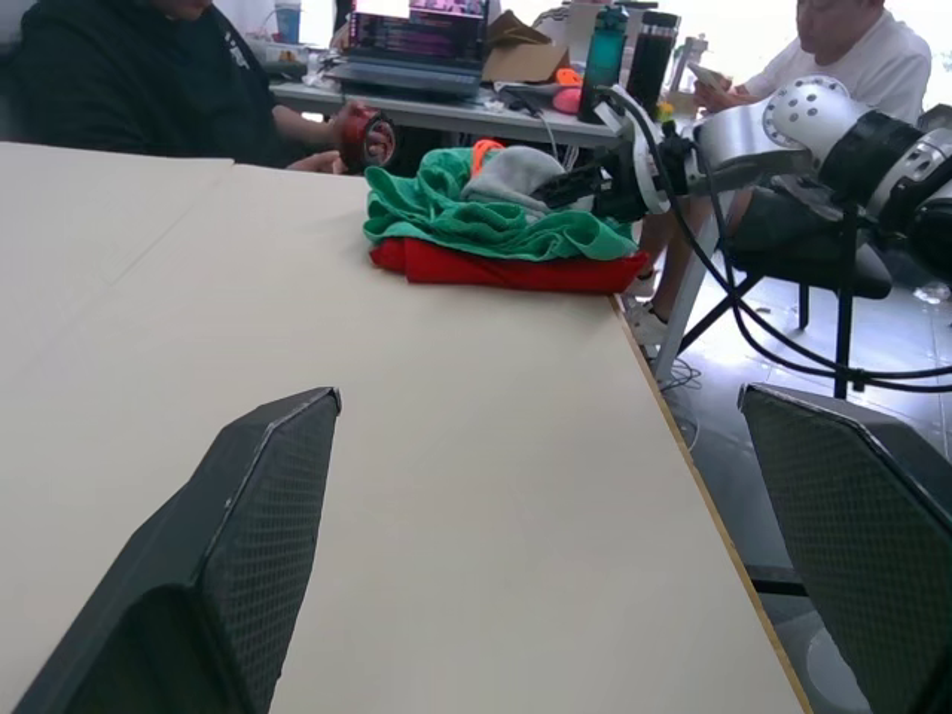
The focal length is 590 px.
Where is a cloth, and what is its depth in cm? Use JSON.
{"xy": [414, 259], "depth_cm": 46.6}
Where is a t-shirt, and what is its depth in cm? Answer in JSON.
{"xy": [113, 75], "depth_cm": 84.5}
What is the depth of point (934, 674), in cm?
6.0
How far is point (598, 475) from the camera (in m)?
0.307
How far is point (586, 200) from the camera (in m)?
0.492
